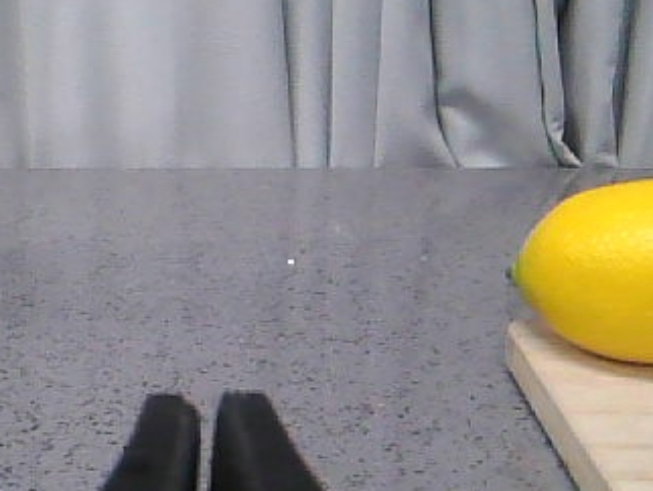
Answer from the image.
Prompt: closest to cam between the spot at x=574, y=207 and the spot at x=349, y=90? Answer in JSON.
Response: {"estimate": "spot at x=574, y=207"}

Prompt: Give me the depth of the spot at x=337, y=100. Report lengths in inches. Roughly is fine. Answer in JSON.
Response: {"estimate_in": 28}

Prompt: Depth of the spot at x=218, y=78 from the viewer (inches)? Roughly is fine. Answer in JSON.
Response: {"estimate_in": 27}

